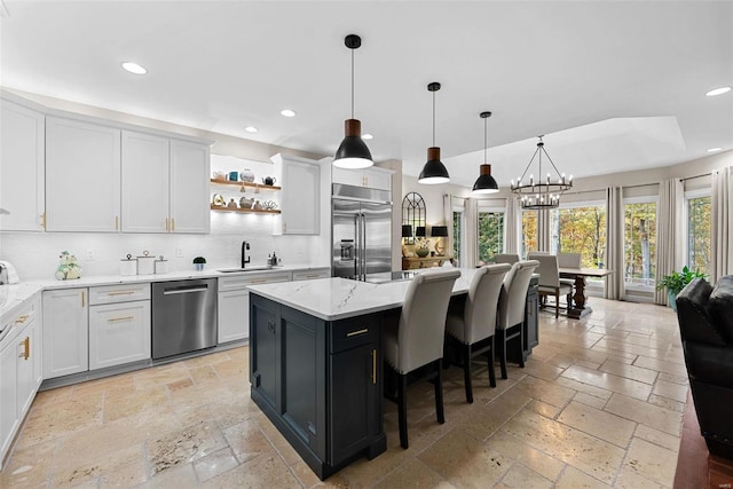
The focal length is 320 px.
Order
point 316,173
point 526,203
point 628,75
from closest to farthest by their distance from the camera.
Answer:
point 628,75 < point 316,173 < point 526,203

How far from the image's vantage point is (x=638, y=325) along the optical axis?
4680 millimetres

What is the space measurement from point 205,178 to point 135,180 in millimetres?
697

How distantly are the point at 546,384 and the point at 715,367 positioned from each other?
1.22 m

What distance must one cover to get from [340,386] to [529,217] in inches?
306

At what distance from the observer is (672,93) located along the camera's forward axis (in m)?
3.00

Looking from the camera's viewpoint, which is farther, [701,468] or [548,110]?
[548,110]

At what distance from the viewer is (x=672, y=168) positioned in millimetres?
6016

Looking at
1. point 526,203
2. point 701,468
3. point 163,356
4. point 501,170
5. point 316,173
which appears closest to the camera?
point 701,468

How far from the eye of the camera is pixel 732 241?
4.92 m

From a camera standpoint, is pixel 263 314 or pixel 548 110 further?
pixel 548 110

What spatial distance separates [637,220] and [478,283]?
639 cm

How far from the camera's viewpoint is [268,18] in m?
2.05

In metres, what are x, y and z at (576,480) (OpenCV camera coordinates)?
(1.13, 1.27, 1.70)

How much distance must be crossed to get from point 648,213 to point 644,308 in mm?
2042

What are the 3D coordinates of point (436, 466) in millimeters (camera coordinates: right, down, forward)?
(404, 1275, 1814)

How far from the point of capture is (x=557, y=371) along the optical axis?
309 centimetres

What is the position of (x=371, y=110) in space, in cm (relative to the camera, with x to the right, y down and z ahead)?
(6, -147, 347)

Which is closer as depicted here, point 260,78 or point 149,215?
point 260,78

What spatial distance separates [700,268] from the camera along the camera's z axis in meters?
5.75

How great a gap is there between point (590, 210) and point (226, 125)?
7.62 metres

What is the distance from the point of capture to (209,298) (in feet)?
11.6

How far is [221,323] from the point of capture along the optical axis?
144 inches
